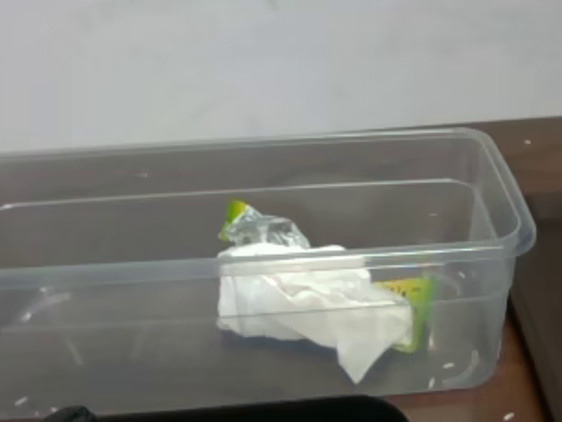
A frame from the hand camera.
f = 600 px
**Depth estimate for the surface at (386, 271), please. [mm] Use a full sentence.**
The range from the camera to the surface at (386, 271) is 257 mm.

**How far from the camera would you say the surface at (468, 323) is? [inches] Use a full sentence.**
Looking through the camera, the surface at (468, 323) is about 10.8 in away.

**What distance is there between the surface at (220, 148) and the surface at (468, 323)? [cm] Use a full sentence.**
Measured in 3D, the distance from the surface at (220, 148) to the surface at (468, 323) is 18.6 cm.

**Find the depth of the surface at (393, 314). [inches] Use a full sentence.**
Measured from the camera, the surface at (393, 314) is 10.7 in away.

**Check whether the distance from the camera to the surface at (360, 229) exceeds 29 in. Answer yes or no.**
no

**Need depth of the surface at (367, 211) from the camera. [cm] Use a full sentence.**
Measured from the camera, the surface at (367, 211) is 37.9 cm away.

